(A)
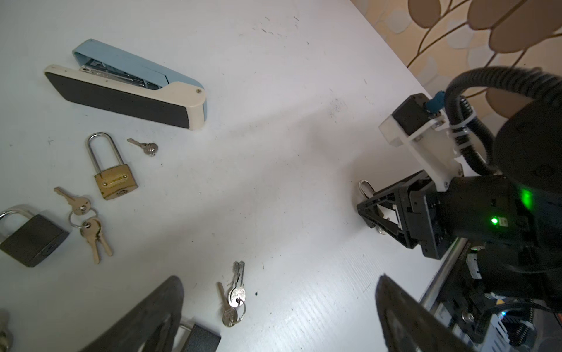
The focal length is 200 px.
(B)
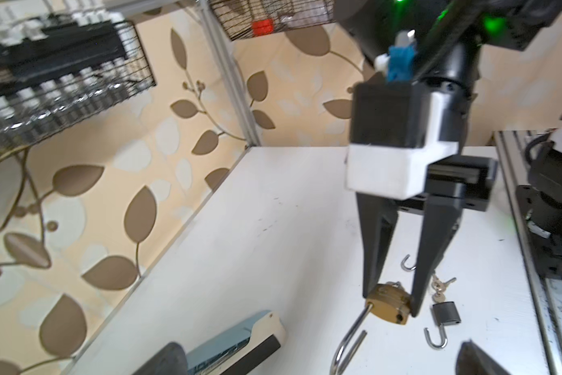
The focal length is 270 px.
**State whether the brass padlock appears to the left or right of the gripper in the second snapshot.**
right

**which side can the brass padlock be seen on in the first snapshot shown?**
left

